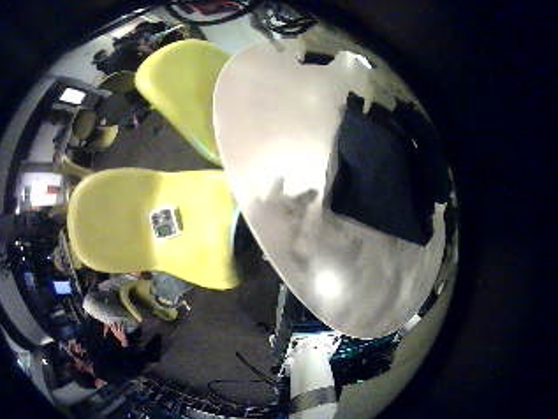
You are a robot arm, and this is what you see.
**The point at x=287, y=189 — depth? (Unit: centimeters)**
18.3 centimeters

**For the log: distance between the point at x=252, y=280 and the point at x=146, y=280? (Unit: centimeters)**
95.5 centimeters

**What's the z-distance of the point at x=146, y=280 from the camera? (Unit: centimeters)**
62.1 centimeters

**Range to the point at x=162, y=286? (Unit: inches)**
25.5 inches

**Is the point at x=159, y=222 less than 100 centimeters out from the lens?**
Yes

